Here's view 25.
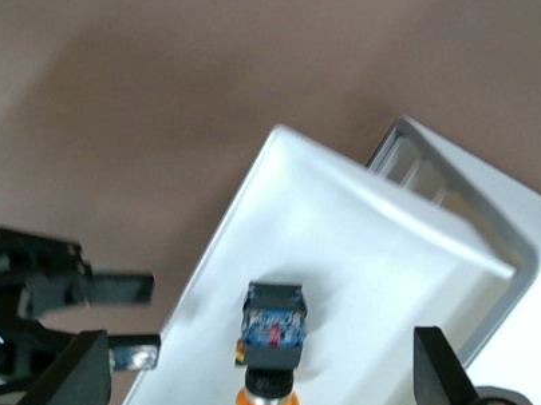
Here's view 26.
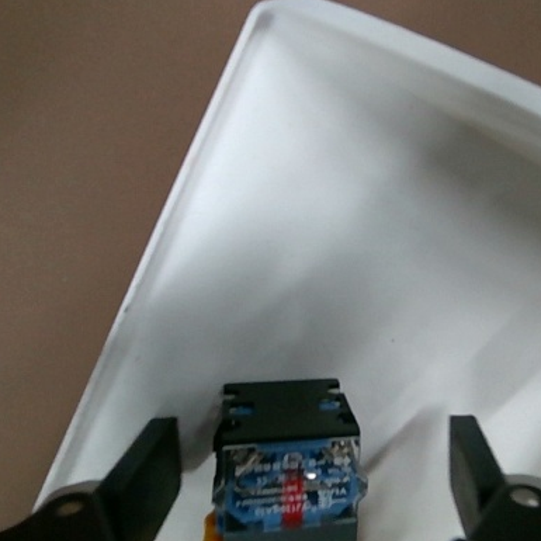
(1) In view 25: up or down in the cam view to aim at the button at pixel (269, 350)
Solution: down
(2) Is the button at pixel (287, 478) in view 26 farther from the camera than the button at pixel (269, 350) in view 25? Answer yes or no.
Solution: No.
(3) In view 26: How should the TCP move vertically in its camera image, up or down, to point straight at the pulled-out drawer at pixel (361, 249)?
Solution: up
